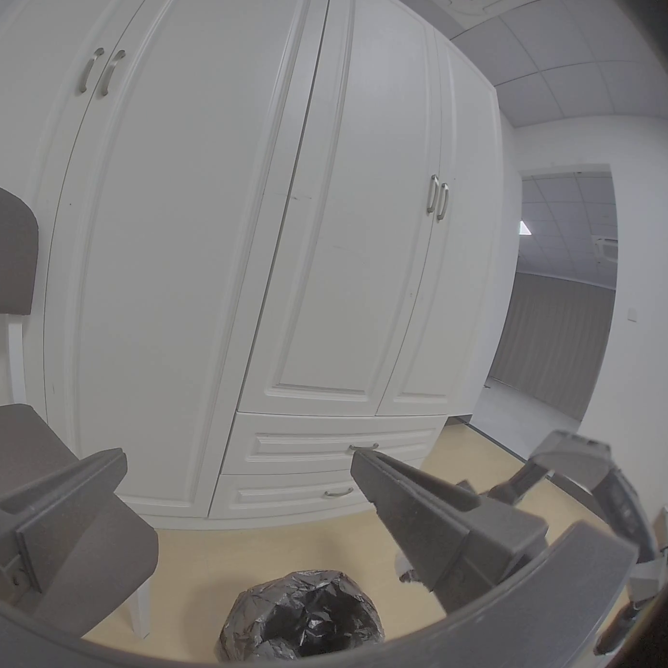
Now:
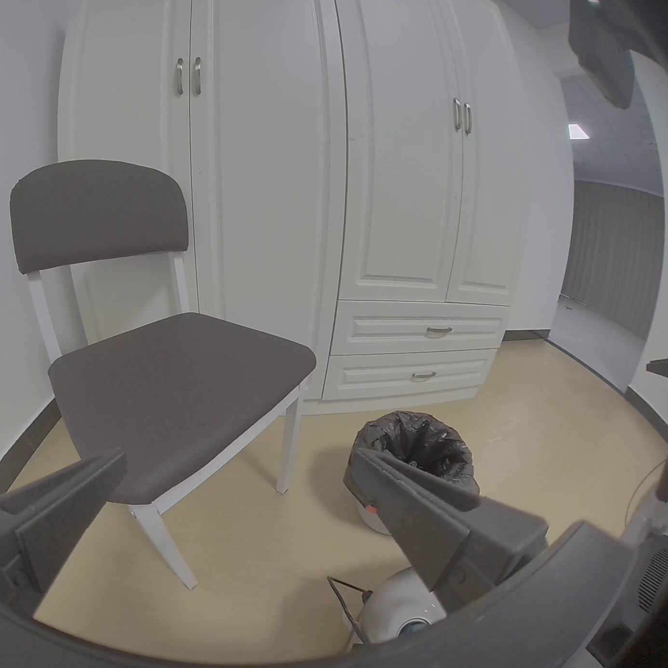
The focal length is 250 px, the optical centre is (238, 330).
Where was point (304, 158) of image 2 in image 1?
[220, 211]
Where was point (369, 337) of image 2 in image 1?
[274, 456]
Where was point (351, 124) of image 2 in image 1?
[298, 179]
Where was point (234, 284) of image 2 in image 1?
[92, 372]
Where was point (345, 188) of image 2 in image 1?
[271, 265]
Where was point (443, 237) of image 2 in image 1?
[386, 342]
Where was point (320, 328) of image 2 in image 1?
[208, 446]
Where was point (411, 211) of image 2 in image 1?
[353, 307]
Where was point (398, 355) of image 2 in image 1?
[309, 474]
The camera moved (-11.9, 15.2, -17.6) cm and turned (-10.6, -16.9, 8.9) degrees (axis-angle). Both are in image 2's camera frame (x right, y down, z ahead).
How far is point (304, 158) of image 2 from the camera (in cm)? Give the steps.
Same point in image 1: (220, 211)
Lens distortion: too large to triangulate
Depth by eye ≈ 53.8 cm
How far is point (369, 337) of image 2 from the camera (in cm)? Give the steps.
Same point in image 1: (274, 456)
Lens distortion: too large to triangulate
Depth by eye ≈ 73.6 cm
